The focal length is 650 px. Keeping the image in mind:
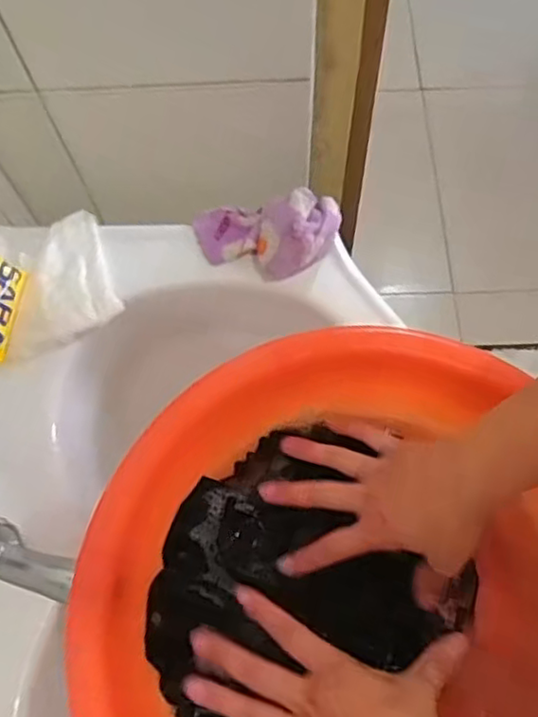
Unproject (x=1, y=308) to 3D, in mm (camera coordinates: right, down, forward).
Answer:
(-231, -45, 578)

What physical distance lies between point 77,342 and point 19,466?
0.380ft

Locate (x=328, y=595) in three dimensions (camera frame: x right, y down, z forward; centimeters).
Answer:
(4.5, 17.1, 48.5)

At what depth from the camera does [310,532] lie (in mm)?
500

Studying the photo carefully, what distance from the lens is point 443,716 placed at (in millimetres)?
480

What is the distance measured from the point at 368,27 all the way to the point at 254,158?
183 millimetres

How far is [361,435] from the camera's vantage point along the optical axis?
1.620ft

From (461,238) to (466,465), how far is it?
57.23 inches

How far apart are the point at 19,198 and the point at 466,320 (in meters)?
0.909

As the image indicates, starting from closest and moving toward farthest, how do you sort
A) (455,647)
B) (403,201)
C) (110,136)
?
(455,647)
(110,136)
(403,201)

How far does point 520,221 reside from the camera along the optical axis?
170.1cm

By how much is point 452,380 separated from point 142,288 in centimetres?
29.5

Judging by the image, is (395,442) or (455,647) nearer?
(455,647)

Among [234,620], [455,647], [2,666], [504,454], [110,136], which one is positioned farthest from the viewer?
[110,136]

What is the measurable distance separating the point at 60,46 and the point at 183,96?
0.112 m

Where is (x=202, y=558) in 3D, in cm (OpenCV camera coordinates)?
(-4.7, 14.6, 49.1)

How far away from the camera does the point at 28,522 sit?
55.2 centimetres

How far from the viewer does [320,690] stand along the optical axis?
15.77 inches

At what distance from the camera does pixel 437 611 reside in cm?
47.3

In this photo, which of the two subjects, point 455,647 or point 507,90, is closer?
point 455,647

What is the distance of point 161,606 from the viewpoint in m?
0.471

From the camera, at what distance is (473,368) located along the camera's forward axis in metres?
0.461

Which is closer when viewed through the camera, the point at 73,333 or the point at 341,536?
the point at 341,536
